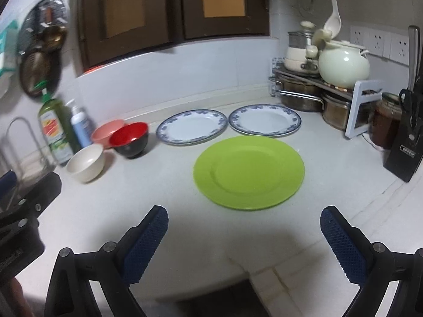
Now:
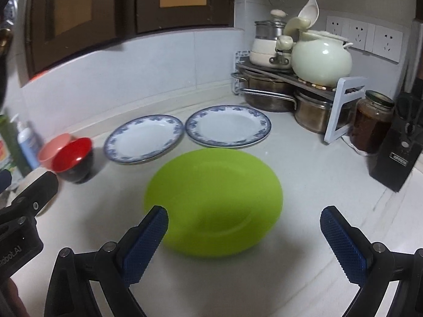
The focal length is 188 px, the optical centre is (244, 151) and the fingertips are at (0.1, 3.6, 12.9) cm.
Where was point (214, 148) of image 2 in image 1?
[253, 136]
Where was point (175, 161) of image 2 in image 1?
[219, 144]
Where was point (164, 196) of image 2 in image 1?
[209, 168]
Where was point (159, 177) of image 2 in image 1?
[204, 156]
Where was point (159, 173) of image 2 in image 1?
[205, 153]
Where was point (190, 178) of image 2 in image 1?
[232, 157]
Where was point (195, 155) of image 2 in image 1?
[236, 140]
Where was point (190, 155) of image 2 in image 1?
[231, 140]
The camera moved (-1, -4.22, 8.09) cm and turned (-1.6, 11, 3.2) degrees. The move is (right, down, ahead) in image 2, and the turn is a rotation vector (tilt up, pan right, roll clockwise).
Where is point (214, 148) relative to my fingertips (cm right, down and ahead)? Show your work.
In image 1: (253, 136)
Lens distortion: small
With the camera's turn undone = (253, 136) rotated by (1.6, -11, -3.2) degrees = (216, 131)
Parallax in y = 131 − 148 = -17 px
Pixels from centre = 131 − 151 = -20 px
Depth = (focal length × move down − pixels from centre × move ahead) ÷ parallax = (188 × (-4.22) − (-20) × 8.09) ÷ (-17) = (-793.36 − (-161.8)) ÷ (-17) = -631.56 ÷ (-17) = 37.2 cm
Right of the camera = (x − centre x) × depth ÷ focal length = (214 − 244) × 37.2 ÷ 188 = -5.9 cm
Down from the camera = (y − centre y) × depth ÷ focal length = (148 − 151) × 37.2 ÷ 188 = -0.6 cm
From the fingertips = (right, down, depth) − fingertips = (-5.9, -0.6, 37.2) − (0.1, 3.6, 12.9) = (-6.0, -4.2, 24.3) cm
Between the fingers? no
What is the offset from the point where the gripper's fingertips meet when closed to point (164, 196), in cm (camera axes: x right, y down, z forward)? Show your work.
In image 1: (209, 168)
Lens distortion: too large to triangulate
Estimated depth ≈ 28.1 cm
Right of the camera ≈ -13.1 cm
Down from the camera ≈ 7.4 cm
From the fingertips = (right, down, depth) − fingertips = (-13.1, 7.4, 28.1) − (0.1, 3.6, 12.9) = (-13.2, 3.8, 15.2) cm
Between the fingers? no
